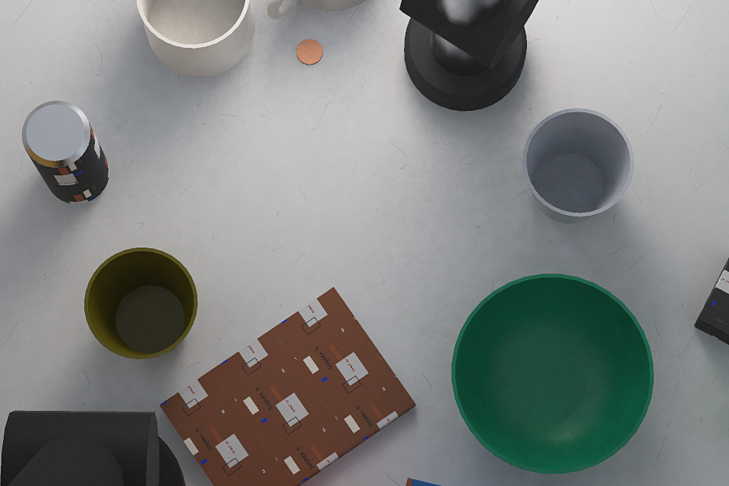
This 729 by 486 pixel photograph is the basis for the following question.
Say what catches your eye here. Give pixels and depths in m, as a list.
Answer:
- can (65, 152): 1.706 m
- bowl (552, 373): 1.800 m

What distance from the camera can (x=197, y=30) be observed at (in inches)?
73.28

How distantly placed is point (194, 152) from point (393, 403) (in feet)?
0.880

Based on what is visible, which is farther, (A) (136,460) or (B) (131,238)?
(B) (131,238)

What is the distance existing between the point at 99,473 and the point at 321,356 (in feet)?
1.089

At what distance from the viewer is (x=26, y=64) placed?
1860 mm

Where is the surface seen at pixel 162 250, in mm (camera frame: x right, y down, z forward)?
(-165, 7, 1826)

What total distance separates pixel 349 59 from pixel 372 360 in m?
0.257

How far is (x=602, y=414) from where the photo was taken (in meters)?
1.783

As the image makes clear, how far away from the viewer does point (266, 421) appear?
178.6 cm

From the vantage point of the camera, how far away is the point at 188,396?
179.0 centimetres

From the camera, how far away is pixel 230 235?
1.829 meters

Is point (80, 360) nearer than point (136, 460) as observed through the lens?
No

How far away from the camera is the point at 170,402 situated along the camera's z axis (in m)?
1.789

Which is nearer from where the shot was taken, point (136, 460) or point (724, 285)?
point (136, 460)

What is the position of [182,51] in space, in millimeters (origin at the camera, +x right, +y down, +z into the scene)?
(-146, -154, 1788)

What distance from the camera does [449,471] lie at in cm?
178.8

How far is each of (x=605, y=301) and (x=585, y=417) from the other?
0.098 meters
